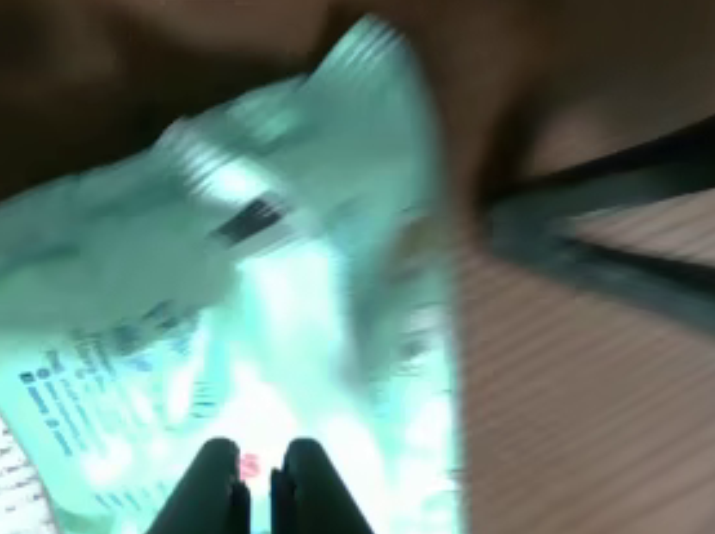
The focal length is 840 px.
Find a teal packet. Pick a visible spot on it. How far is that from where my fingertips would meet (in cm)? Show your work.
Where the fingertips would meet: at (242, 484), depth ≈ 9.5 cm
Teal packet: at (197, 297), depth ≈ 11.6 cm
Forward = object depth - fingertip depth = 11.6 - 9.5 = 2.1 cm
Right of the fingertips ≈ -0.6 cm
Down from the fingertips ≈ -1.8 cm
Distance = √(forward² + right² + down²) = √(2.1² + (-0.6)² + (-1.8)²) = 2.8 cm
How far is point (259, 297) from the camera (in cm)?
12.0
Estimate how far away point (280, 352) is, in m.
0.124
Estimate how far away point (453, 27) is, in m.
0.155
